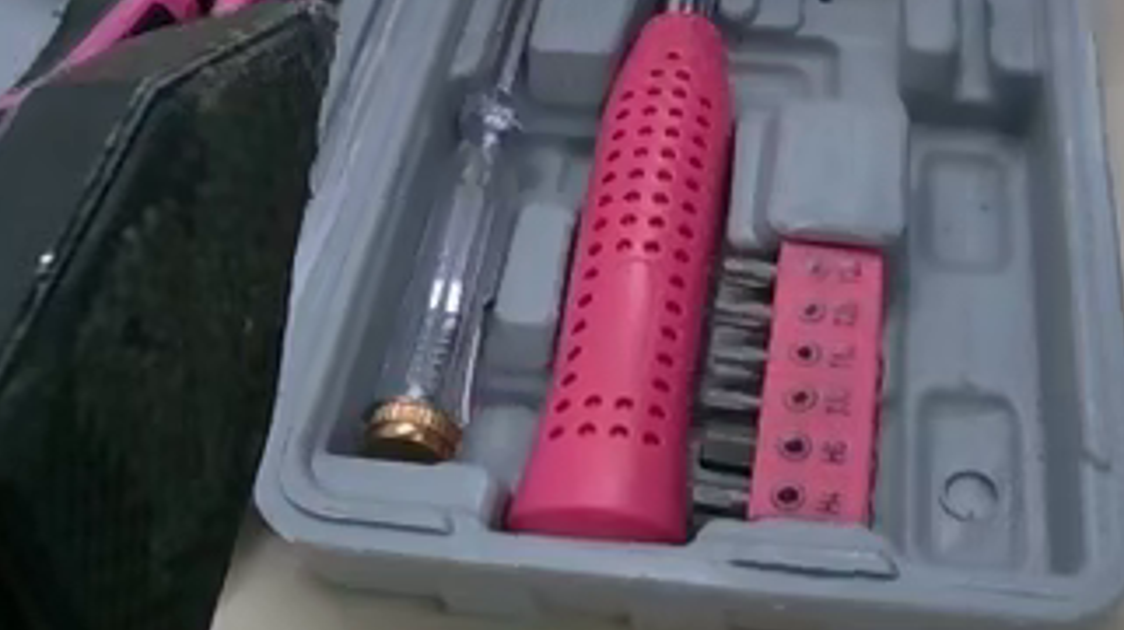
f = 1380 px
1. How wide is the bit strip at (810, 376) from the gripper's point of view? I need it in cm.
1.6
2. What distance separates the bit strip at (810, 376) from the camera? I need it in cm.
19.9
